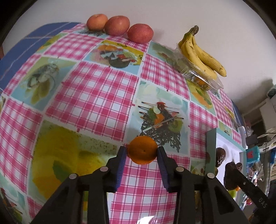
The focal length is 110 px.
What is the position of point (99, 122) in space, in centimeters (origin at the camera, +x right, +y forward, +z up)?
(-5.4, 13.5, -0.2)

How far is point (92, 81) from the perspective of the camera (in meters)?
0.15

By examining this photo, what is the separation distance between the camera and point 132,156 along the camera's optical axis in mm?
113

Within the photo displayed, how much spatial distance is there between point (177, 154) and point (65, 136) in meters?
0.17

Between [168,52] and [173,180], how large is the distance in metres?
0.38

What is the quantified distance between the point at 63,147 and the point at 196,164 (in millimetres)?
217

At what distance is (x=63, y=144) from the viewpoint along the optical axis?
4.14 inches

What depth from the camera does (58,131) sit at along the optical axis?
10.7 cm

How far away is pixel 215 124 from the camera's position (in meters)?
0.23

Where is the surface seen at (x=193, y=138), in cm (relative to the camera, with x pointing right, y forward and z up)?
(10.7, 18.9, -3.5)

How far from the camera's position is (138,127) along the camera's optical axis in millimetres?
154

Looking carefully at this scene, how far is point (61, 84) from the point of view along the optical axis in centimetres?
13.0

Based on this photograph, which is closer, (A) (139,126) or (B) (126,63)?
(A) (139,126)

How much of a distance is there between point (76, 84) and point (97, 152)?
0.365 feet

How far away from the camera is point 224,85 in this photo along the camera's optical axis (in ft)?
1.28

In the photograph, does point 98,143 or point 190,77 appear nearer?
point 98,143

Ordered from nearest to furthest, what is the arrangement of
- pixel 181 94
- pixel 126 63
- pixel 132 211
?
pixel 132 211 < pixel 126 63 < pixel 181 94
